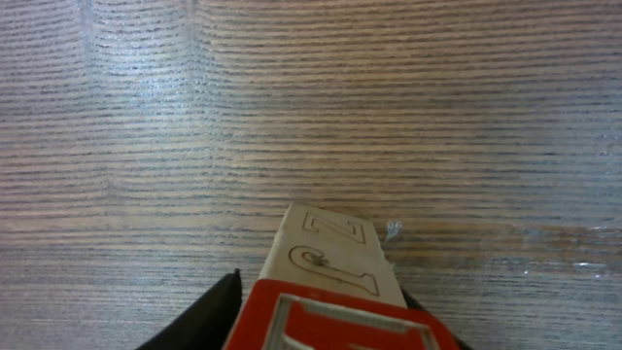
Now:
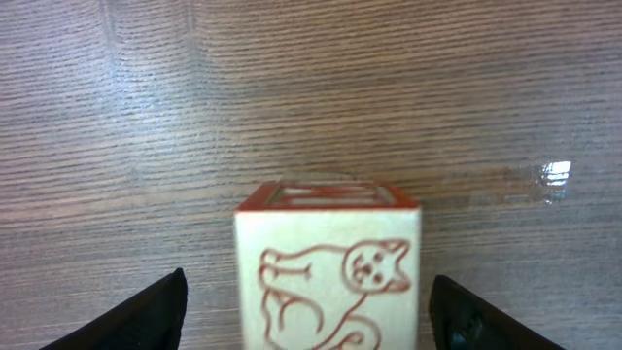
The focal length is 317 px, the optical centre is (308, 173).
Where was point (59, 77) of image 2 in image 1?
[21, 61]
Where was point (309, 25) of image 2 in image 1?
[346, 21]
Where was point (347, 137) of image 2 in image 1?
[380, 171]
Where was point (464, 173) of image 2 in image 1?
[524, 230]
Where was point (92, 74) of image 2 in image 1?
[63, 61]
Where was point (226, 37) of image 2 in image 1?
[236, 27]
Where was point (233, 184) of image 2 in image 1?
[231, 214]
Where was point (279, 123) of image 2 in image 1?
[295, 146]
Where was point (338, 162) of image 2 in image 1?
[365, 201]
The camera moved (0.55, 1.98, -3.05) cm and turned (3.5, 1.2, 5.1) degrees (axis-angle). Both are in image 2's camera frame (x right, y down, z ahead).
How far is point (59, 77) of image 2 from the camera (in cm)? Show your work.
In image 1: (21, 61)
Lens distortion: small
With the camera's turn undone = (21, 61) rotated by (-3.5, -1.2, -5.1) degrees = (6, 106)
Parallax in x = 6 − 59 = -53 px
Pixels from centre = 6 − 308 = -302 px
Depth = (focal length × move right − pixels from centre × move ahead) ÷ parallax = (317 × 0.55 − (-302) × (-3.05)) ÷ (-53) = (174.35 − 921.1) ÷ (-53) = -746.75 ÷ (-53) = 14.1 cm
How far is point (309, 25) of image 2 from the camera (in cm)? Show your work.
In image 1: (346, 21)
Lens distortion: small
With the camera's turn undone = (346, 21) rotated by (-3.5, -1.2, -5.1) degrees = (326, 42)
Parallax in x = 326 − 309 = 17 px
Pixels from centre = 326 − 308 = 18 px
Depth = (focal length × move right − pixels from centre × move ahead) ÷ parallax = (317 × 0.55 − 18 × (-3.05)) ÷ 17 = (174.35 − (-54.9)) ÷ 17 = 229.25 ÷ 17 = 13.5 cm
